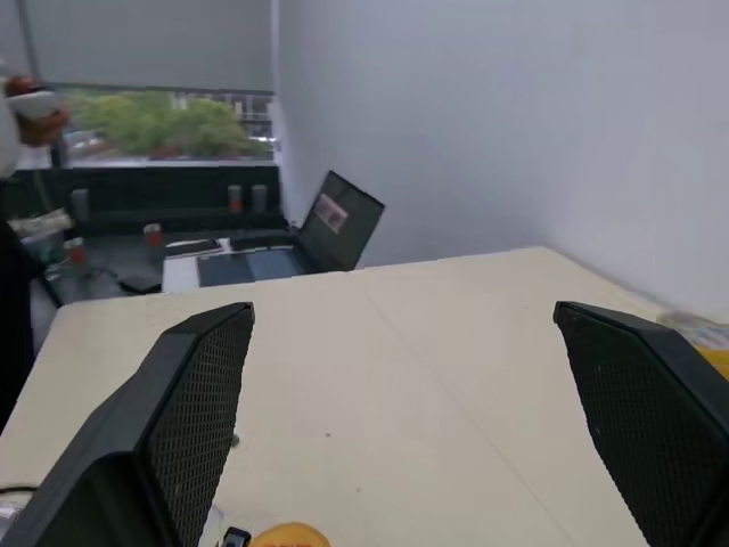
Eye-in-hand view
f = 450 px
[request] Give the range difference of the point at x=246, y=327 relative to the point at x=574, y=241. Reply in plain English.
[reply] Something like -0.695 meters.
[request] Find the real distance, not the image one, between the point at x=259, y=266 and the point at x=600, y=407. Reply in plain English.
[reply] About 0.983 meters.
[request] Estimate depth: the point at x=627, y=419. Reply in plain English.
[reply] That's 0.076 meters.
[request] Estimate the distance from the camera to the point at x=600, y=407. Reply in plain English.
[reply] About 0.084 meters.
